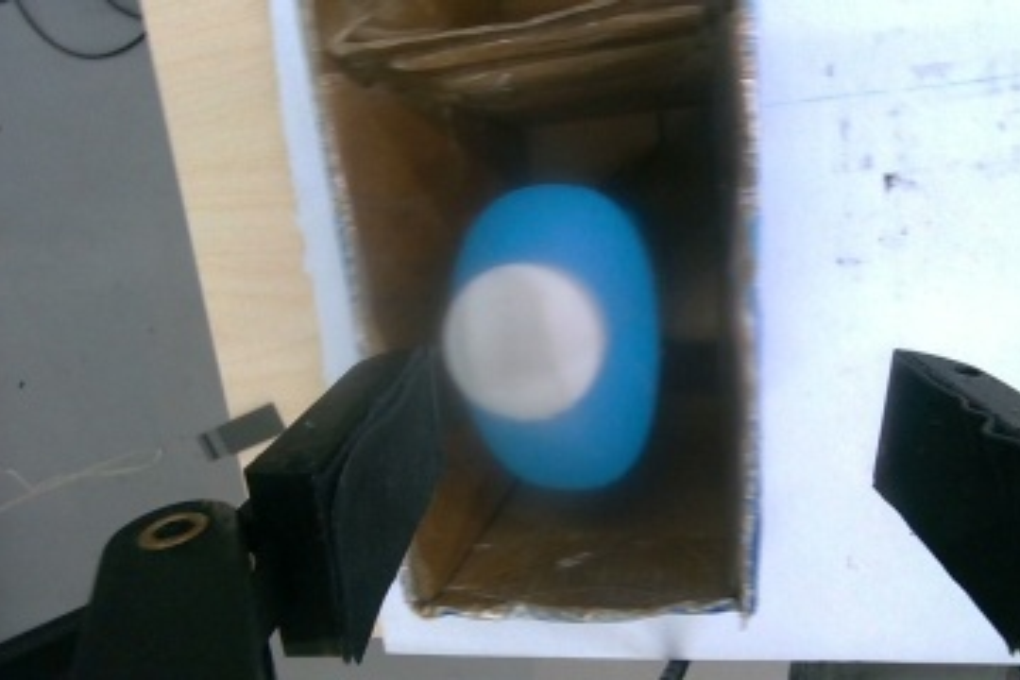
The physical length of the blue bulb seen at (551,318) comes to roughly 8 centimetres.
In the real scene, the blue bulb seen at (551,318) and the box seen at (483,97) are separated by 13 centimetres, point to point.
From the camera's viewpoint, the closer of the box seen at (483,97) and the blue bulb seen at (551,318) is the blue bulb.
